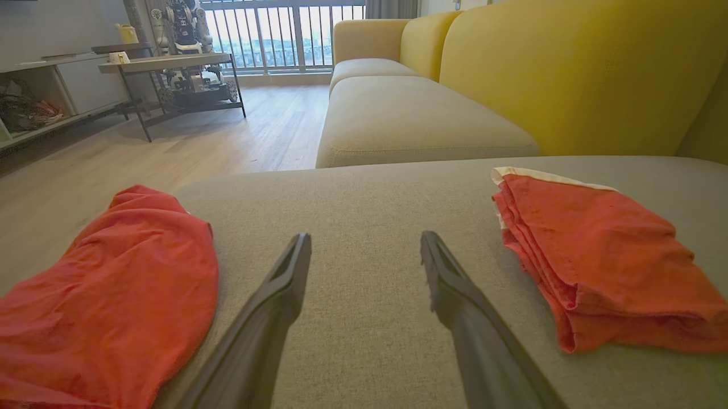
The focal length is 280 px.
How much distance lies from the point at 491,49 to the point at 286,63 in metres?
2.613

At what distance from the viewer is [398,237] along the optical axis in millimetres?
288

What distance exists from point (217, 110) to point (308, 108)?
0.663 meters

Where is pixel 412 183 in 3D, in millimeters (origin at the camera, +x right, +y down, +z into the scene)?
(72, -16, 392)

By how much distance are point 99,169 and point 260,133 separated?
2.603ft

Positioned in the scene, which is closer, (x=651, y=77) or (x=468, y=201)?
(x=468, y=201)

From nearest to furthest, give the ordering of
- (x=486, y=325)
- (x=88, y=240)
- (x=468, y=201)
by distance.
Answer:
1. (x=486, y=325)
2. (x=88, y=240)
3. (x=468, y=201)

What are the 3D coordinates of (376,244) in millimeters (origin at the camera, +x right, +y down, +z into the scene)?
(16, 50, 281)

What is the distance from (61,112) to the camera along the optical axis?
1559 millimetres

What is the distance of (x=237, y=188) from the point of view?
41.7cm

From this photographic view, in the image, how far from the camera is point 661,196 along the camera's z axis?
34.9 centimetres

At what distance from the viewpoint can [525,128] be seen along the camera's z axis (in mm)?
736

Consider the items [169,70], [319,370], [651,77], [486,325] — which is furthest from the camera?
[169,70]

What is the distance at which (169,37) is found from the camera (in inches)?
78.33

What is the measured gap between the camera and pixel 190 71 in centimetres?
216.4

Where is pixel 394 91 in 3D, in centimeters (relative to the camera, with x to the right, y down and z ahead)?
(12.7, -39.4, 105.3)

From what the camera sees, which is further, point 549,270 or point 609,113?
point 609,113

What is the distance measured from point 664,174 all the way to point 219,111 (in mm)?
2385

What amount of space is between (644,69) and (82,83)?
2.565 m

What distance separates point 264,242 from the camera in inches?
11.54

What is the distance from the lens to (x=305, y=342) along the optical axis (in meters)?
0.199

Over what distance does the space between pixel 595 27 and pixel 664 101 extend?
0.211m

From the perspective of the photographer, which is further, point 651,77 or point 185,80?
point 185,80
